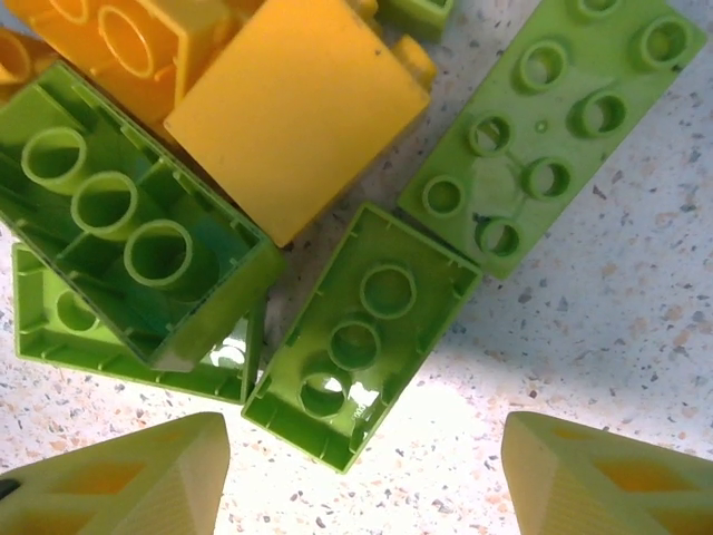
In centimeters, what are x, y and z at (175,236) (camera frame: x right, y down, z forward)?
(-3.6, -0.7, 8.7)

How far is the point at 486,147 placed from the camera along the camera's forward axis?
9.5 cm

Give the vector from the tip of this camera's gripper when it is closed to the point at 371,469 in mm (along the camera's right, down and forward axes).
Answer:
(3, 23, 34)

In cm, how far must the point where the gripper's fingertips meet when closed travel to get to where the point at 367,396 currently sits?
2.0

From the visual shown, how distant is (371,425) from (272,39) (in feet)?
0.289

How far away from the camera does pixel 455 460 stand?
12.4 centimetres

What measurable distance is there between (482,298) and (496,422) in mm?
36

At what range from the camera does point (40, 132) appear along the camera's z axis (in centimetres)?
8.7

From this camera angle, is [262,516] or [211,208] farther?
[262,516]

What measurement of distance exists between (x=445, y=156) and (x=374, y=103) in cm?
2.7

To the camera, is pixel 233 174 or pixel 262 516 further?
pixel 262 516

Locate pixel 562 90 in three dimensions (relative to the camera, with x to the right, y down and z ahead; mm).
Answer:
(43, -38, 91)

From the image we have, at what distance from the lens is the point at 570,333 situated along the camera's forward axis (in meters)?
0.112

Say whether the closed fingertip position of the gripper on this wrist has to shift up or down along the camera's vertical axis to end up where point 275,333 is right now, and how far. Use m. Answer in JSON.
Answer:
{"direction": "up", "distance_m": 0.018}

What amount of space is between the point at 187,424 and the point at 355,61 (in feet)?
0.238

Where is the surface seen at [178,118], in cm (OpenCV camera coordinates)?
(-3.2, -2.8, 7.8)

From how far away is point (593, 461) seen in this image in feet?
0.223

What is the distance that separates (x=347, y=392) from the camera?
110 mm

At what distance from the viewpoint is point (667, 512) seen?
0.057 m

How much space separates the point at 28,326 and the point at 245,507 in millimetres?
82

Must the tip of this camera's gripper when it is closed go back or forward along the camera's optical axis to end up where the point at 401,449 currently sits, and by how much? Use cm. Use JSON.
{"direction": "forward", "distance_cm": 3.2}

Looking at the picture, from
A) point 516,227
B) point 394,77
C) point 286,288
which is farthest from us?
point 286,288

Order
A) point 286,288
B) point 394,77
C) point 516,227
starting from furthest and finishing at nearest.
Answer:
point 286,288 > point 516,227 > point 394,77

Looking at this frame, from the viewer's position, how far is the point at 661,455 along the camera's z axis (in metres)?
0.069

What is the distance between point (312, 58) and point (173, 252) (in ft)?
0.157

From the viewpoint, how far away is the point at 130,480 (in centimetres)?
6.3

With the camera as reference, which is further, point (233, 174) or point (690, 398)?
point (690, 398)
